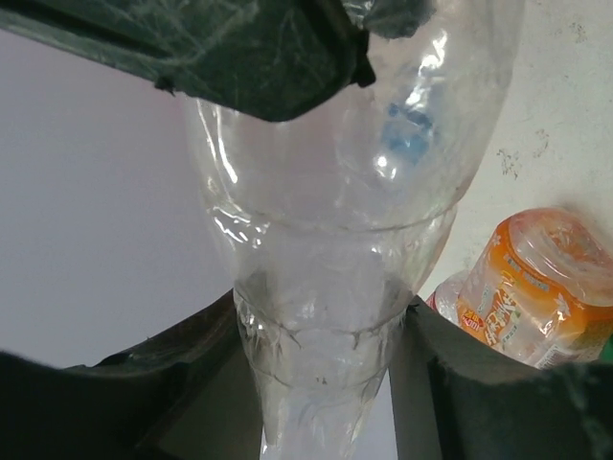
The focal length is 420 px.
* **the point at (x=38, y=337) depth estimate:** 64 centimetres.
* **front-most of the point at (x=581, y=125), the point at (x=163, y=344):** The point at (x=163, y=344).
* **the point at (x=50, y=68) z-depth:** 64 centimetres.
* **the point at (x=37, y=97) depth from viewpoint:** 64 centimetres.
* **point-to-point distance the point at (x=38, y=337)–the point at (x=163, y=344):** 68 centimetres.
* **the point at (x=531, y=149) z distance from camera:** 36 centimetres.
